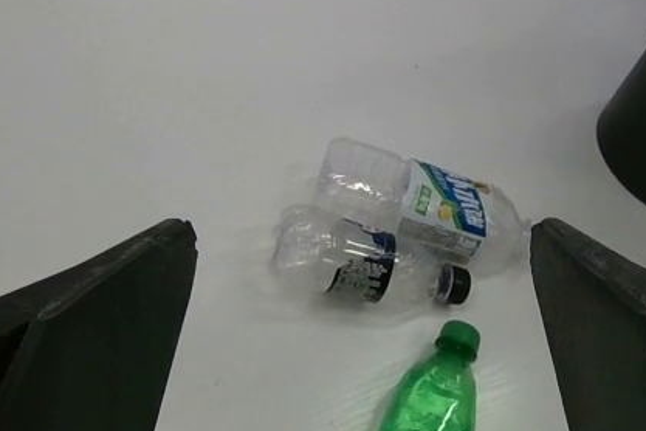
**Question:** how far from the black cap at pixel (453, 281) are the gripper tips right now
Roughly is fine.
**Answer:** about 332 millimeters

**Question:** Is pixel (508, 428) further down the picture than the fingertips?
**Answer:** yes

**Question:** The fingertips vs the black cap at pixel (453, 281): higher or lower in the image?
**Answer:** higher

